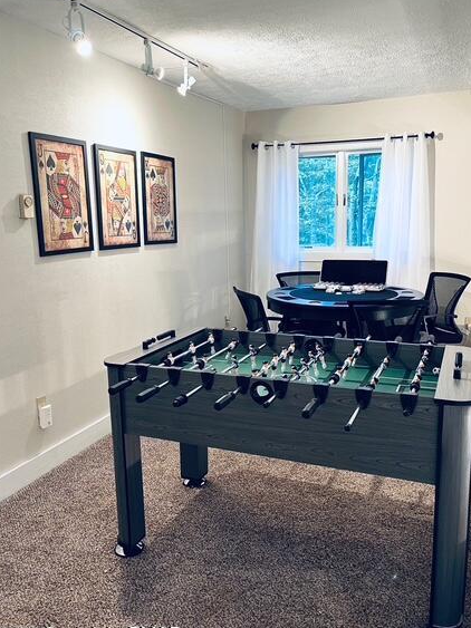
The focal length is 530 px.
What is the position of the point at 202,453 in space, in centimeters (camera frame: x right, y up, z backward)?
(-17, -74, -282)

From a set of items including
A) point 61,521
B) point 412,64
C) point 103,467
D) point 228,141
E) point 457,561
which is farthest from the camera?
point 228,141

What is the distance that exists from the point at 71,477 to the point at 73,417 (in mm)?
422

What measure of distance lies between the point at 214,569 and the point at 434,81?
13.0 feet

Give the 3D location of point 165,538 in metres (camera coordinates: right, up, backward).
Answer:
(-0.31, -0.99, -2.37)

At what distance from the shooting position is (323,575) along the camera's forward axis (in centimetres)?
210

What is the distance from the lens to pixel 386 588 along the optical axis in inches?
79.1

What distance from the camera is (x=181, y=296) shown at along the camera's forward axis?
4.40 m

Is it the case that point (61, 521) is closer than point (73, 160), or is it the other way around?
point (61, 521)

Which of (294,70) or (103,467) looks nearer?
(103,467)

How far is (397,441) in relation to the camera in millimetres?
1788

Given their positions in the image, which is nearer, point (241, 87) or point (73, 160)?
point (73, 160)

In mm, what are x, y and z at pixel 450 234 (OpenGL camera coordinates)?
(1962, 724, -4824)

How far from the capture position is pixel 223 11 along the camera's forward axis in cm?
269

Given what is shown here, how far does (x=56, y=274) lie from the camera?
10.0ft

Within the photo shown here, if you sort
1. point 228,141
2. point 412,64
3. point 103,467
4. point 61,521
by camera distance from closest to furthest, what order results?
point 61,521
point 103,467
point 412,64
point 228,141

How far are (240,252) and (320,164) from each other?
121 cm

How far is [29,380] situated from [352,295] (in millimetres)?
2344

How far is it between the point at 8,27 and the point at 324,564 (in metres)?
2.92

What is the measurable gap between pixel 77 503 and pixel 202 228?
2.71m

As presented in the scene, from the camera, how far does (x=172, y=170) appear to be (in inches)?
164

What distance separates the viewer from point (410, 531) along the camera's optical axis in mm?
2373

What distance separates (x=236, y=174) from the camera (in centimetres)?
533
